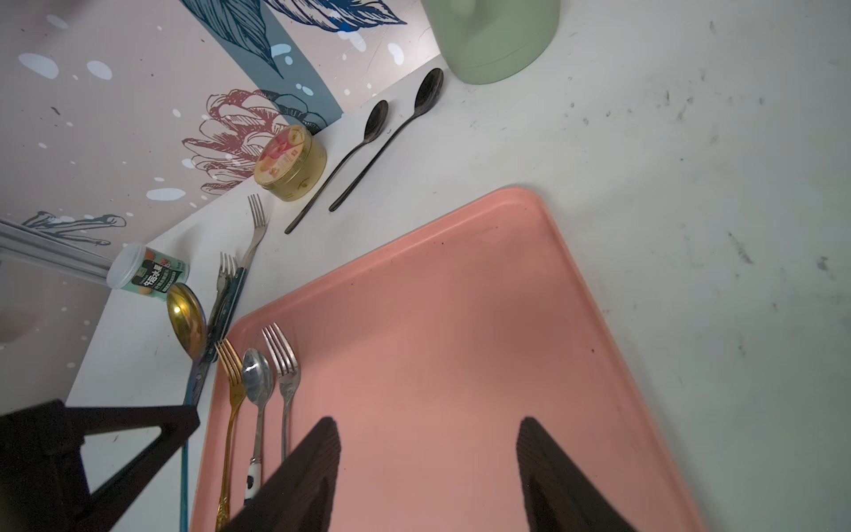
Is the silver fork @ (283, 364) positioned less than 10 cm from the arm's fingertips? no
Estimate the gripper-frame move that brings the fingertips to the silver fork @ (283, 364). 14.7 cm to the left, 13.3 cm down, 16.5 cm forward
